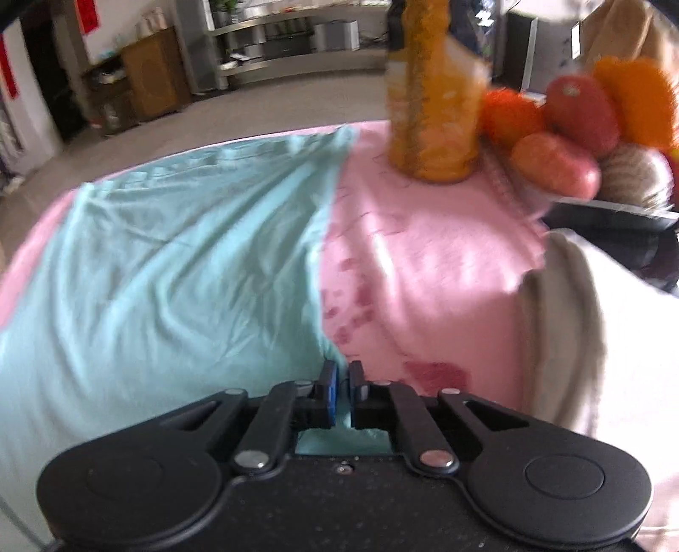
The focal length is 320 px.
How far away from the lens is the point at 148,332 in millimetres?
190

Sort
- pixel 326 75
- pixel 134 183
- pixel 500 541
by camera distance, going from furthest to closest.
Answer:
pixel 326 75, pixel 134 183, pixel 500 541

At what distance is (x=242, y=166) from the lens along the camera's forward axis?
12.02 inches

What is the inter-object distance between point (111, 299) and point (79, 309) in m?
0.042

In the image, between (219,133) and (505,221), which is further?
(219,133)

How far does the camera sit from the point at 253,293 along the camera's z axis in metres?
0.203

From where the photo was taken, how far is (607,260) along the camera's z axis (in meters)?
0.136

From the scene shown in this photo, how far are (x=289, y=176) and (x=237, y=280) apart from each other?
125 mm

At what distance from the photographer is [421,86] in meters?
0.202

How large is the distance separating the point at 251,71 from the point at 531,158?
2217mm

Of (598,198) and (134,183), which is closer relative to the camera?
(598,198)

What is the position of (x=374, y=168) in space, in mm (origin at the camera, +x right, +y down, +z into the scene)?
(28, -120, 287)

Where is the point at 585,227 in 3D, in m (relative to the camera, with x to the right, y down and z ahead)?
(0.213, -0.059, 0.217)

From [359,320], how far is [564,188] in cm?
19.1

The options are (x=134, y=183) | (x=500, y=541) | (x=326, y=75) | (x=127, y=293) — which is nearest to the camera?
(x=500, y=541)

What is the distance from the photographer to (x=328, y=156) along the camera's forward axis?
0.297m

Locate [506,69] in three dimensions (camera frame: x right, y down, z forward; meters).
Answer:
(1.078, -1.499, 1.512)

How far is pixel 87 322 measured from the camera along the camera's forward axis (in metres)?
0.198

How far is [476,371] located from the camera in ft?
0.535

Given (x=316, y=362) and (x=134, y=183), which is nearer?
(x=316, y=362)

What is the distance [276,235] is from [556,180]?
225 millimetres

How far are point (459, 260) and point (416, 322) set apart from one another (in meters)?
0.062

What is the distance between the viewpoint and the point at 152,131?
59.61 inches
